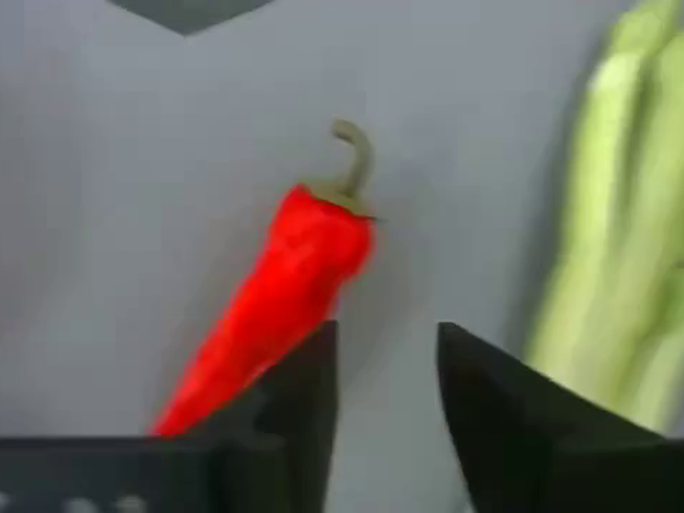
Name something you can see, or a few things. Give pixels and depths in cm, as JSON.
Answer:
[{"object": "red pepper", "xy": [268, 302], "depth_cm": 12.6}]

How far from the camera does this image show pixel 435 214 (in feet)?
0.517

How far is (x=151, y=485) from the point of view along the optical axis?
0.036 m

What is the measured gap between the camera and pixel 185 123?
13.9cm

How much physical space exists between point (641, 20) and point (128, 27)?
16.0 centimetres

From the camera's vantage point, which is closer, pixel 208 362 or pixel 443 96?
pixel 208 362

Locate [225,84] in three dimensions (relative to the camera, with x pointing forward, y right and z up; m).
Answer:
(0.138, -0.035, 0.051)

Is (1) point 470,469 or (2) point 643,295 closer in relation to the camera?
(1) point 470,469

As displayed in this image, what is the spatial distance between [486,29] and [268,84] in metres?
0.072

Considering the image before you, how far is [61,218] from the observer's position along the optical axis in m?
0.139

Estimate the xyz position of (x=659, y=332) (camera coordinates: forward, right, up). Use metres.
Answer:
(0.161, 0.113, -0.027)

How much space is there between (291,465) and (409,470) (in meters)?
0.139

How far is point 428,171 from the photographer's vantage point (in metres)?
0.154

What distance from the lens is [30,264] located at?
140 millimetres

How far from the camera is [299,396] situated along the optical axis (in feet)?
0.228

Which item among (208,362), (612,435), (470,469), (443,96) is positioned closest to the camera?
(612,435)

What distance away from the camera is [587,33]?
15.2 cm

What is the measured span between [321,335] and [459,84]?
9.9cm
